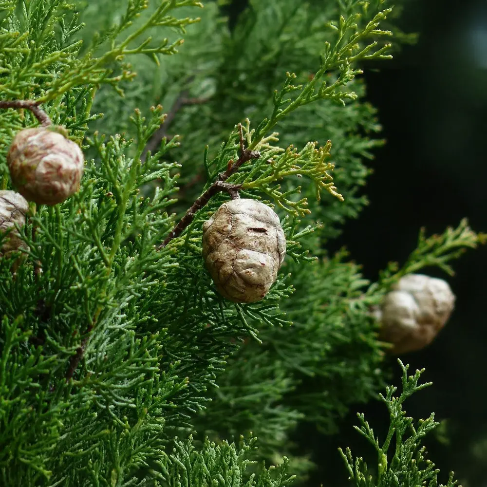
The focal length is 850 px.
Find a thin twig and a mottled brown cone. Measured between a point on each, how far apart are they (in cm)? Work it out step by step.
Thin twig: pixel (215, 188), depth ≈ 27.6 cm
Mottled brown cone: pixel (243, 249), depth ≈ 25.9 cm
Offset across the image ≈ 2.2 cm
Depth offset = 27.6 - 25.9 = 1.7 cm
Distance = sqrt(offset across the image^2 + depth offset^2) = sqrt(2.2^2 + 1.7^2) = 2.8 cm
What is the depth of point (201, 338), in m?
0.302
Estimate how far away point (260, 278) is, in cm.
25.9
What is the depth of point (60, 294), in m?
0.257
